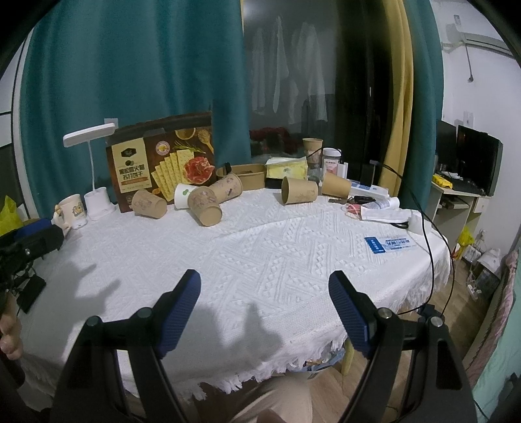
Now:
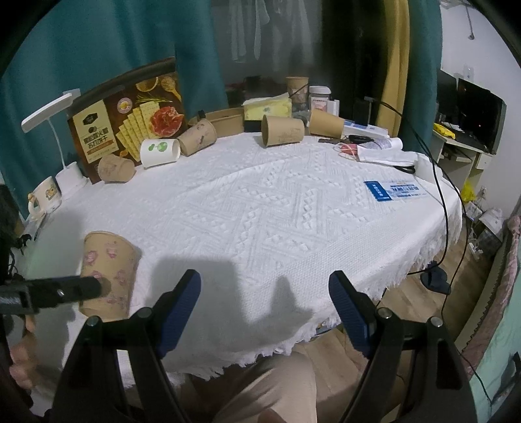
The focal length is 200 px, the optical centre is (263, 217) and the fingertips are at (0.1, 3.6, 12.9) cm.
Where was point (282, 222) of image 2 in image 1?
[300, 269]
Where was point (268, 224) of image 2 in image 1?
[289, 269]
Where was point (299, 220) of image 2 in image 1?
[313, 268]
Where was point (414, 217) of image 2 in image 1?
[403, 266]
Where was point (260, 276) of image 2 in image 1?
[285, 306]
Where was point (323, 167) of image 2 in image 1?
[332, 226]
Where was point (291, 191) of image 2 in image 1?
[307, 245]
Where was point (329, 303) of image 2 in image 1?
[335, 326]
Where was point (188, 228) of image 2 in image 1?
[226, 268]
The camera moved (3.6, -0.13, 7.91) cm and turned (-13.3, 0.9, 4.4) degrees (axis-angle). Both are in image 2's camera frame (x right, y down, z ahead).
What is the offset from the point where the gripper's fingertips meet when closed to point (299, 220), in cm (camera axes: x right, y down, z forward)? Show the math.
Match in image 1: (313, 268)
Lens distortion: too large to triangulate
Estimated depth ≈ 24.8 cm
Right of the camera ≈ 4.6 cm
Down from the camera ≈ 0.3 cm
Offset = (right, down, depth) - fingertips = (4.6, 0.3, 24.8) - (0.1, 3.6, 12.9) = (4.5, -3.3, 11.9) cm
Would closing now pinch that exact spot? no
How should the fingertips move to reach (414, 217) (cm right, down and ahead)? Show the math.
Match in image 1: (403, 266)
Lens distortion: too large to triangulate
Estimated depth ≈ 23.0 cm
Right of the camera ≈ 22.1 cm
Down from the camera ≈ 0.0 cm
Offset = (right, down, depth) - fingertips = (22.1, 0.0, 23.0) - (0.1, 3.6, 12.9) = (22.0, -3.6, 10.1) cm
Would closing now pinch that exact spot? no
